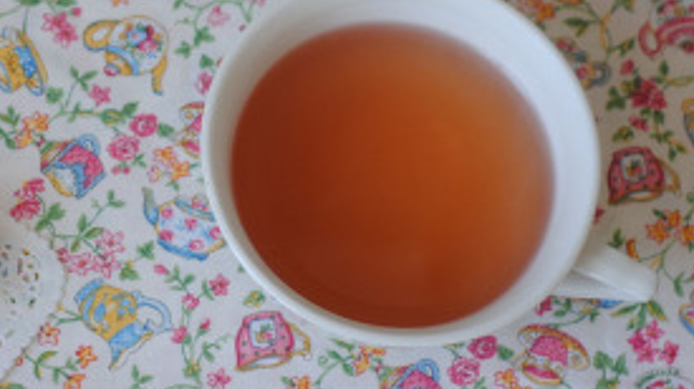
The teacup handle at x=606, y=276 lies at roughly 21.9 inches from the camera.
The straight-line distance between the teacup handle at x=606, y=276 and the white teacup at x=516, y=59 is 2.5 inches.
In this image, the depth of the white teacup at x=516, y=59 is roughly 23.1 inches.
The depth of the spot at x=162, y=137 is 24.2 inches.
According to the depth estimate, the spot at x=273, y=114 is 23.1 inches from the camera.
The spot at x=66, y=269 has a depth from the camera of 23.6 inches.
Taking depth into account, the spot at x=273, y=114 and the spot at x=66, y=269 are 2.8 inches apart.
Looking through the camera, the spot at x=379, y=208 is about 22.9 inches away.
